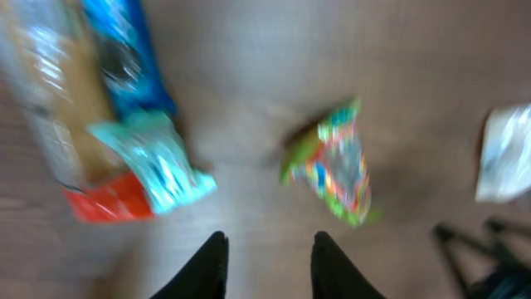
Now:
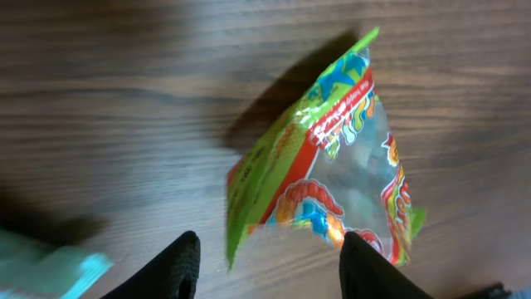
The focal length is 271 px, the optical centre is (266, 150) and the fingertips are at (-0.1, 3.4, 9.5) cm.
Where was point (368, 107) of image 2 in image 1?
[352, 139]
